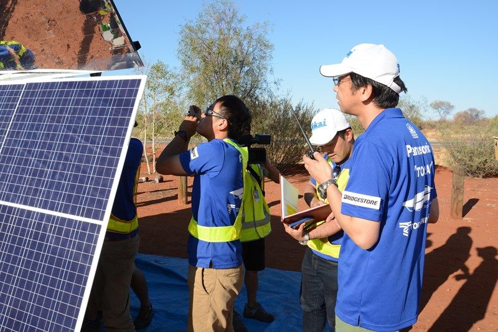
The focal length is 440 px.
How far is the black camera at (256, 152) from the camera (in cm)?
436.7
